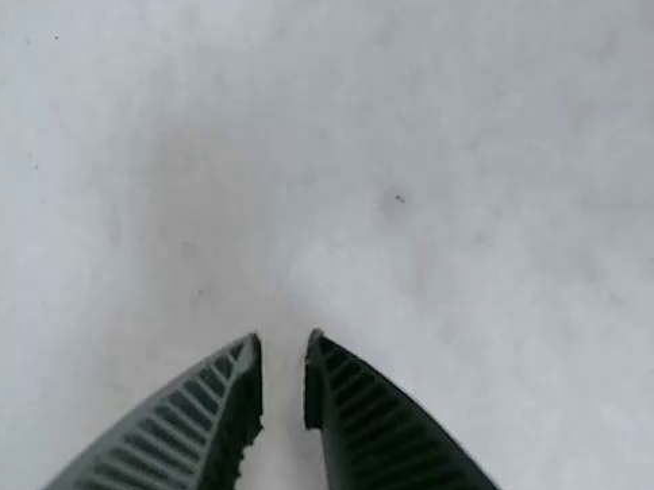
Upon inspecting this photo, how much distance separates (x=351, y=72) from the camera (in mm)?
142

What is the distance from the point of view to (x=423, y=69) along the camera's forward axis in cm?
13.5

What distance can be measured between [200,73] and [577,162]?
0.095 m

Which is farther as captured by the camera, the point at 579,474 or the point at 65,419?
the point at 65,419

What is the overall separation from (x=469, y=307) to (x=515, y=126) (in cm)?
3.8

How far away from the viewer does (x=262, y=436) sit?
143 millimetres

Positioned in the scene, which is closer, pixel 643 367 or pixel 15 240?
pixel 643 367

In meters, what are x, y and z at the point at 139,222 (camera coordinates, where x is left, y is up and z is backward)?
(0.051, 0.006, -0.164)

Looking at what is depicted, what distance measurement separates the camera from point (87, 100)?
0.175 m

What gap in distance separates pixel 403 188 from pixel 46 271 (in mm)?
110

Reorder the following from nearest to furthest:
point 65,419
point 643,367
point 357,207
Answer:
point 643,367 → point 357,207 → point 65,419

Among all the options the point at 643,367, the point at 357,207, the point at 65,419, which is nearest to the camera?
the point at 643,367

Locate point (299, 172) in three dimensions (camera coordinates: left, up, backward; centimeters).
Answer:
(0.7, 1.7, -14.6)

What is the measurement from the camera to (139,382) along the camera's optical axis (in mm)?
160

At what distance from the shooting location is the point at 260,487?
14.3 cm

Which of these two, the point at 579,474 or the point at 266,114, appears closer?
the point at 579,474

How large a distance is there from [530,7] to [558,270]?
0.177 feet

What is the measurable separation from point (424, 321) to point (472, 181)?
1.23 inches

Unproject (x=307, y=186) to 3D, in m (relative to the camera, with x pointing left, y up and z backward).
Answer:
(0.005, 0.014, -0.145)

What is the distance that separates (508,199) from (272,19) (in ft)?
0.241

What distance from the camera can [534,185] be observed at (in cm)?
12.4

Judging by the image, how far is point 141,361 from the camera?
160mm

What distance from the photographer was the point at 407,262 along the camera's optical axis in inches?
5.25
